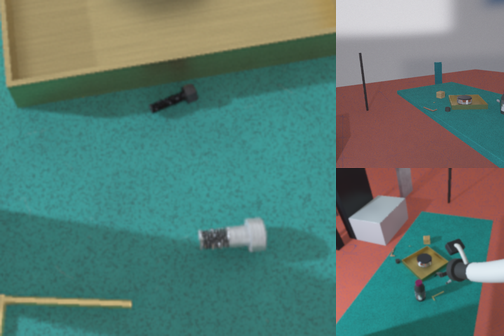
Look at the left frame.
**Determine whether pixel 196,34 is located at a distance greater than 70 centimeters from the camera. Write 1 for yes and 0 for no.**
0

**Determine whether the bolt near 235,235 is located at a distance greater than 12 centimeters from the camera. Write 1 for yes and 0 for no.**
1

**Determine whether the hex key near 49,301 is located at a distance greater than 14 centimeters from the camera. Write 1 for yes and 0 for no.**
1

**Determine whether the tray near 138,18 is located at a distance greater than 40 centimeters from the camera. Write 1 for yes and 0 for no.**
0

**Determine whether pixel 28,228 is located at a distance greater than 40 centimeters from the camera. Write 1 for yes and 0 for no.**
0

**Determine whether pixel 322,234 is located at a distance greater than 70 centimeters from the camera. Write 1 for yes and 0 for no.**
0

